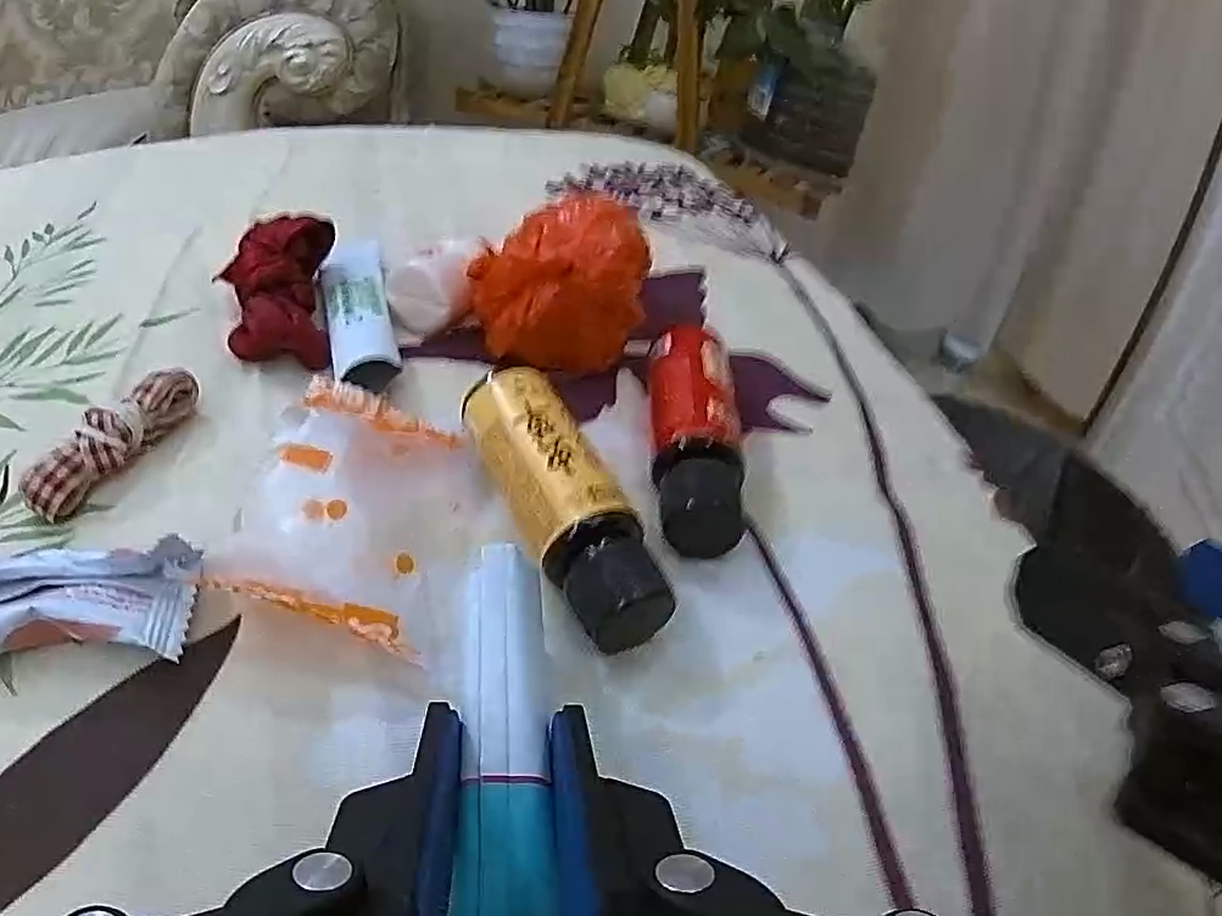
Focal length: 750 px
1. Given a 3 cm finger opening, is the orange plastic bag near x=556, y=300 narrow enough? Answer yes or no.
No
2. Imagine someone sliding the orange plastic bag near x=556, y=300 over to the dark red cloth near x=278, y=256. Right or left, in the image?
Left
